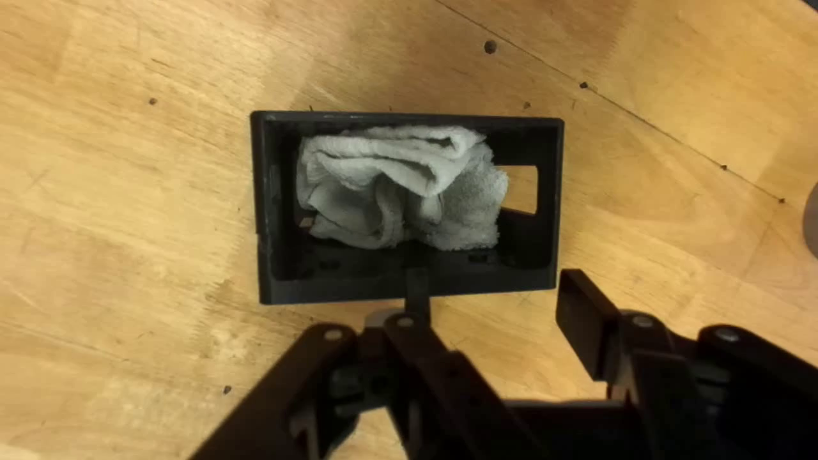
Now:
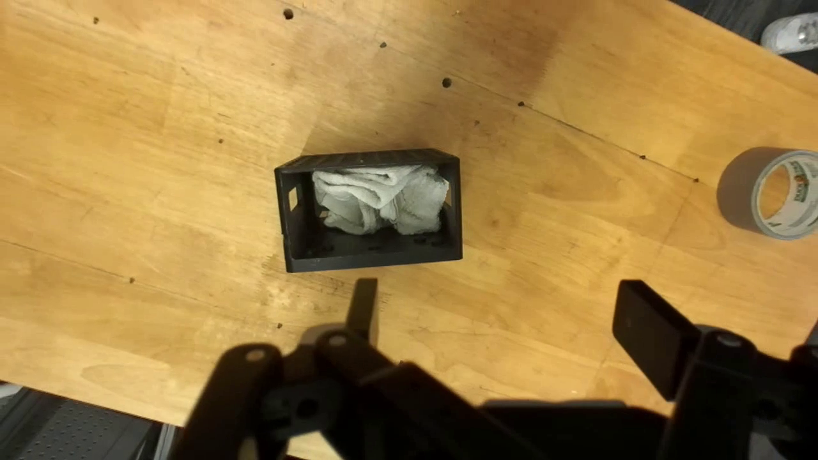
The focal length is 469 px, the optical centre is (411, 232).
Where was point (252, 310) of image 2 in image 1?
[185, 365]
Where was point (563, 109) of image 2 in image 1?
[635, 97]
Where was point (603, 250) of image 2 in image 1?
[673, 286]
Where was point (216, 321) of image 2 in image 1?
[125, 382]
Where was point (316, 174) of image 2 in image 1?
[314, 141]
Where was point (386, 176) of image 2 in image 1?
[446, 142]
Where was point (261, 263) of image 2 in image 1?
[204, 293]
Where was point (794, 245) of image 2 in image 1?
out of view
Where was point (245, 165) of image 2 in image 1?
[190, 142]
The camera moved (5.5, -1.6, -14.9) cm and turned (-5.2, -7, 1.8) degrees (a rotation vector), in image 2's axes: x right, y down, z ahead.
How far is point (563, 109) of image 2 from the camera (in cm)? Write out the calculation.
Match in image 1: (635, 97)
Lens distortion: small
With the camera's turn undone = (635, 97) rotated by (5.2, 7, -1.8) degrees = (714, 29)
Disparity in x = 714 - 563 = 151 px
Pixels from centre = 714 - 411 = 303 px
Depth = (focal length * move right - pixels from centre * move ahead) / disparity = (469 * 5.5 - 303 * (-14.9)) / 151 = (2579.5 - (-4514.7)) / 151 = 7094.2 / 151 = 47.0 cm
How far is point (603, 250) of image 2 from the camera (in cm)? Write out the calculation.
Match in image 1: (673, 286)
Lens distortion: small
With the camera's turn undone = (673, 286) rotated by (5.2, 7, -1.8) degrees = (753, 236)
Disparity in x = 753 - 603 = 150 px
Pixels from centre = 753 - 411 = 342 px
Depth = (focal length * move right - pixels from centre * move ahead) / disparity = (469 * 5.5 - 342 * (-14.9)) / 150 = (2579.5 - (-5095.8)) / 150 = 7675.3 / 150 = 51.2 cm
